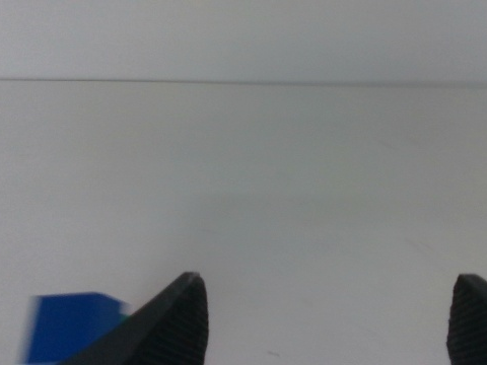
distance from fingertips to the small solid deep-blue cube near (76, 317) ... 12 inches.
